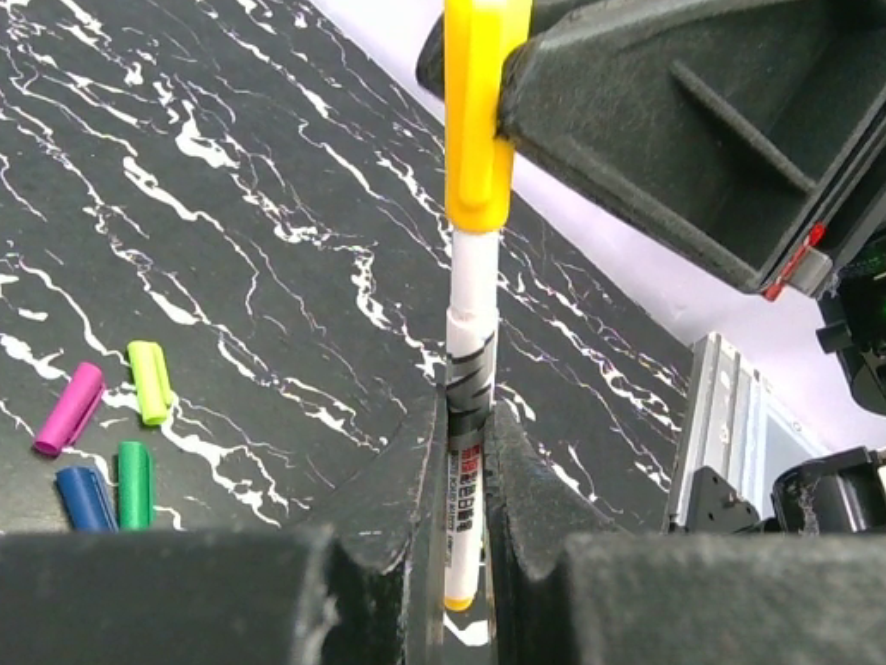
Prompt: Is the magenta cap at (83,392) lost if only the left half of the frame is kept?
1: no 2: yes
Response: 1

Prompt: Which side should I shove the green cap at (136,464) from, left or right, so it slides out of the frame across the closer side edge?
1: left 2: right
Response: 2

